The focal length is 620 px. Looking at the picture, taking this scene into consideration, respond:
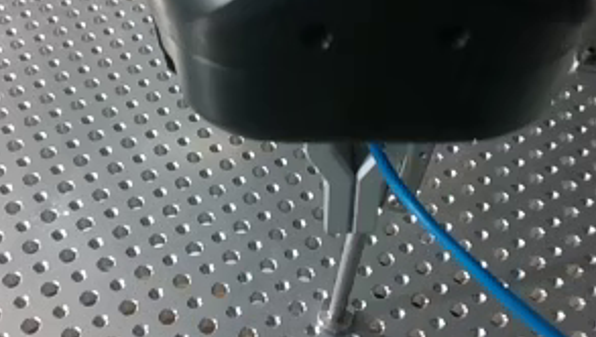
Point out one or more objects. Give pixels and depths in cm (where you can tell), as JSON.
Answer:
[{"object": "perforated table", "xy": [72, 230], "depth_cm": 32.7}, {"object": "blue cable", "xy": [479, 281]}, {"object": "upright post", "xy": [344, 281], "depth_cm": 27.0}]

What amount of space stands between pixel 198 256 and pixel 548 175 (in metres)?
0.213

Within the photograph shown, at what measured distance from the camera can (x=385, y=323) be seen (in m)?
0.305

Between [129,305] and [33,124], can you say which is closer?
[129,305]

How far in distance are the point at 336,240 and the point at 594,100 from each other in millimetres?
216

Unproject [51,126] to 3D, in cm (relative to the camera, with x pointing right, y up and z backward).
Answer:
(-14.7, 2.5, -37.2)

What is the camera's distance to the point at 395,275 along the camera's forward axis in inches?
12.72

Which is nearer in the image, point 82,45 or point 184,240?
point 184,240

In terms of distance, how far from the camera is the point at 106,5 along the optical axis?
0.446 meters

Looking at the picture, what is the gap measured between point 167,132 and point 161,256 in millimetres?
86

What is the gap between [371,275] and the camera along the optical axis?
0.322 m

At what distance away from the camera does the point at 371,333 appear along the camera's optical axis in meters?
0.302

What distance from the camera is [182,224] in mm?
335

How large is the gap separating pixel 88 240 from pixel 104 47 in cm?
15.1

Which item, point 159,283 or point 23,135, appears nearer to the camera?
point 159,283

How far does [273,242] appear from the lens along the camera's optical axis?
0.331m

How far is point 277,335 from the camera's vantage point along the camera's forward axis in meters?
0.298

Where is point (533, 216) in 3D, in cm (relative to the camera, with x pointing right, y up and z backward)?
(13.5, -2.7, -35.3)
